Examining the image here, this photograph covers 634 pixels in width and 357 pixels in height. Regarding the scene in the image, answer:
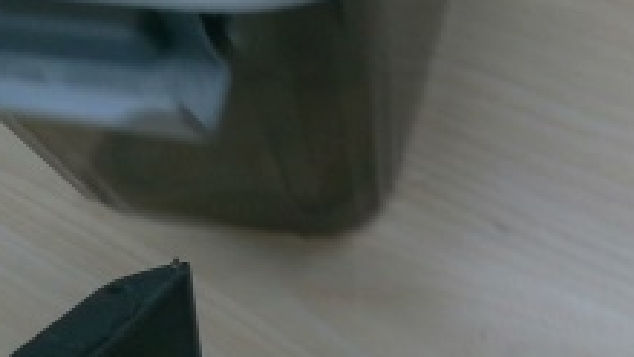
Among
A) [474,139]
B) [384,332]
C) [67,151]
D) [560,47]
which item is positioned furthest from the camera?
[560,47]

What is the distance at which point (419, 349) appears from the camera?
197mm

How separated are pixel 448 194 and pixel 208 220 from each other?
8.9 cm

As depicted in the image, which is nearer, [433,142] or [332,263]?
[332,263]

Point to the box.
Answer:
[131, 56]

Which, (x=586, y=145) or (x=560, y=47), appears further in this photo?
(x=560, y=47)

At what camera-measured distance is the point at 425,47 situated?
25.9 cm

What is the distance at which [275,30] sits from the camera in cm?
15.5

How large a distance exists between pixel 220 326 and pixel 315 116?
0.082 m

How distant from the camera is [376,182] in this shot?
8.60 inches

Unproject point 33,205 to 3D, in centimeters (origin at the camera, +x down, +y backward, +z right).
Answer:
(1.1, -26.0, -10.6)

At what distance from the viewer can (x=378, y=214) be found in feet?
0.759

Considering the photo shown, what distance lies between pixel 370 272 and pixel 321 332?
0.089ft

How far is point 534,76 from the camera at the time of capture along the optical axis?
0.261m

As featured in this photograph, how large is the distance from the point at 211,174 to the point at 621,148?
6.01 inches

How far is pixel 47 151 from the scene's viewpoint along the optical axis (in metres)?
0.233

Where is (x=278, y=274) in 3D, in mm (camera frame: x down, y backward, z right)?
(34, -223, -13)

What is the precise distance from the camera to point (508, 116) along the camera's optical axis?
250mm
